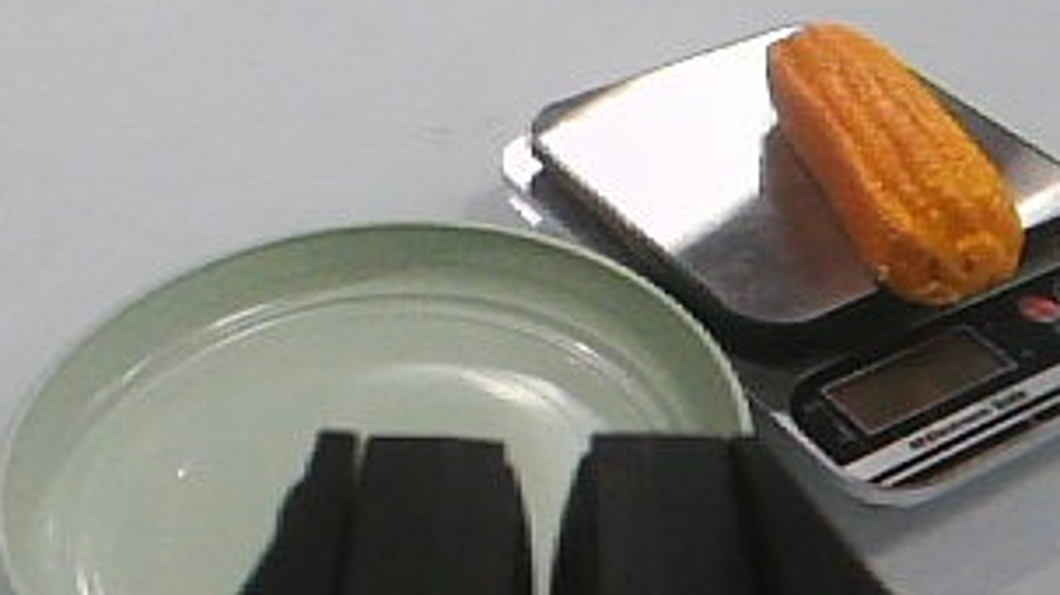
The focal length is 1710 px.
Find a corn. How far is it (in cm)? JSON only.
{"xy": [918, 197], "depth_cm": 46.4}
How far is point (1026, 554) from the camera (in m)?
0.46
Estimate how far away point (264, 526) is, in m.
0.45
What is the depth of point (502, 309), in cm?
52.5
